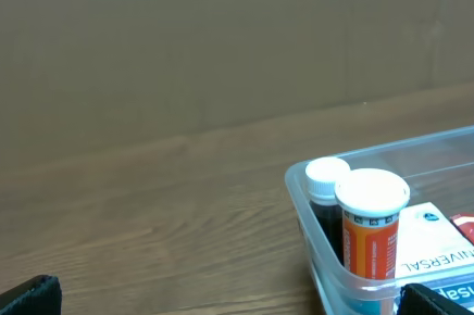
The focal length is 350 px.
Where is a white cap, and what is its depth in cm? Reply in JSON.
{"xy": [327, 168], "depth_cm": 23.6}
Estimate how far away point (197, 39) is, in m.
0.554
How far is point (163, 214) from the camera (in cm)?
42.5
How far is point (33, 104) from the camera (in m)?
0.583
